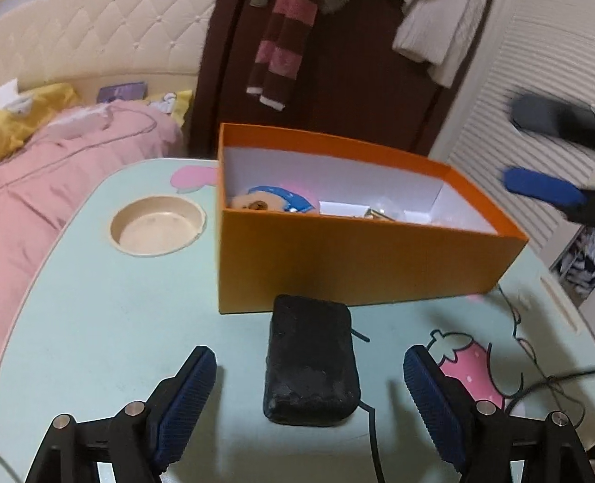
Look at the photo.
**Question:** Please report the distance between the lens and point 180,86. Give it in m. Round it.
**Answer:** 0.67 metres.

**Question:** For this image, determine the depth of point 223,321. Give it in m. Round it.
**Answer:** 0.15 metres.

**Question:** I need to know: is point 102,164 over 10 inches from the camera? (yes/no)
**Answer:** Yes.

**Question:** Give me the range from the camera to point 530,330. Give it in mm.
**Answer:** 192 millimetres.

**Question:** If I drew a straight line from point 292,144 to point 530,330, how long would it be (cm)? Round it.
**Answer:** 28 centimetres.

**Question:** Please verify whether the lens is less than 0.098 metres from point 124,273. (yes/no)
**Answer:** No.

